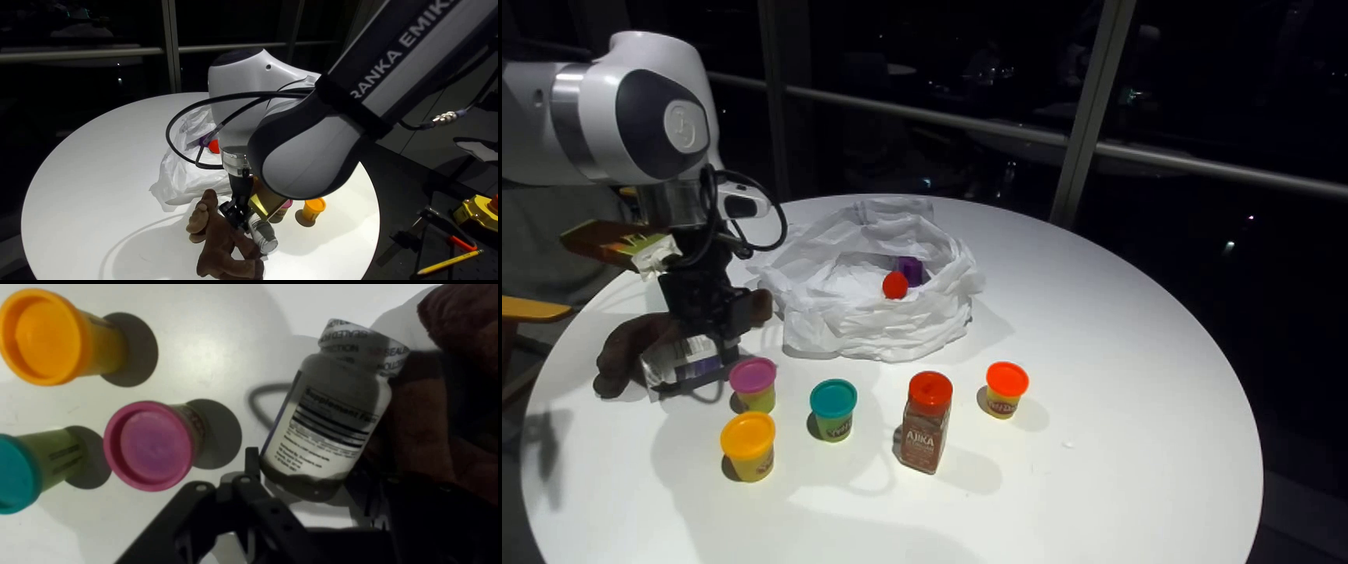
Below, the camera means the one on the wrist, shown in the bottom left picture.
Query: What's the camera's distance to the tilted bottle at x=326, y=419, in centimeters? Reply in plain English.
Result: That's 12.6 cm.
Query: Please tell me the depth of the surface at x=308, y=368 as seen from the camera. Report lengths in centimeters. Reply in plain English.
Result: Around 13.2 cm.
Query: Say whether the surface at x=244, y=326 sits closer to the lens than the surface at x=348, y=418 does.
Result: no
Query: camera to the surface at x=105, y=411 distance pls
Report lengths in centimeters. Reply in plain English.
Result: 21.2 cm, roughly.
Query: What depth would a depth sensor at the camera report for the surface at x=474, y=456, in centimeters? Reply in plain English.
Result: Close to 14.1 cm.
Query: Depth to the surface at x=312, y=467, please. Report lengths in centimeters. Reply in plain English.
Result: Its depth is about 13.2 cm.
